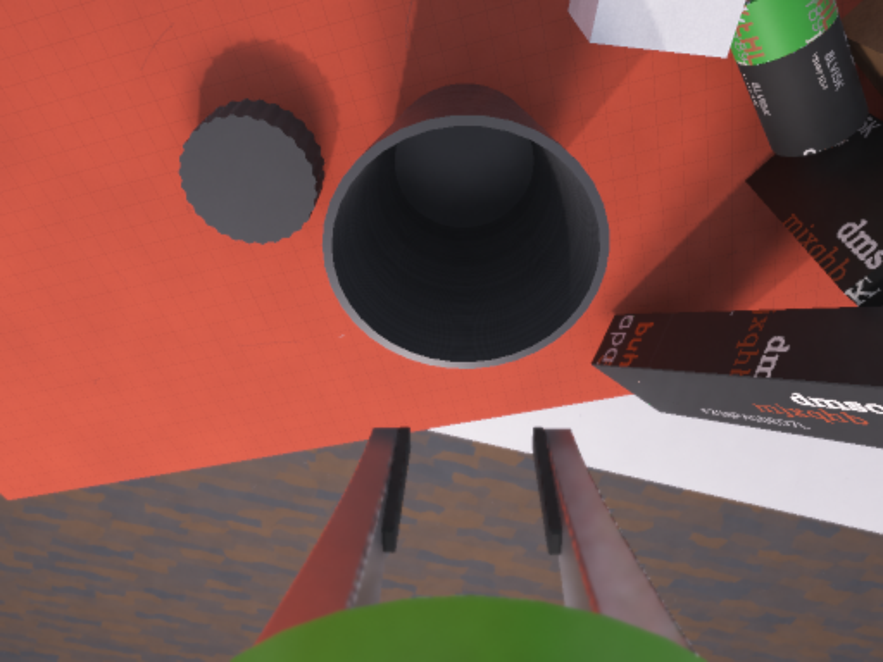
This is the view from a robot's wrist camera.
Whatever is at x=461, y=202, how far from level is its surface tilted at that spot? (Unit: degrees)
0
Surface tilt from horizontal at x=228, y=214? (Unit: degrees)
0
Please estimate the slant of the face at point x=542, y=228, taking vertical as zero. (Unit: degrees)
10
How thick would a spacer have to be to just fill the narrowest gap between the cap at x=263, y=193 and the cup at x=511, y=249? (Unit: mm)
23
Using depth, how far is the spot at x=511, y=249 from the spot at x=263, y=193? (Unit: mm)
102
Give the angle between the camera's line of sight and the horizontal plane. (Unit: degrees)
54
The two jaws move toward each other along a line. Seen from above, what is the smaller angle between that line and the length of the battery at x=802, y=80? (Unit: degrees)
57
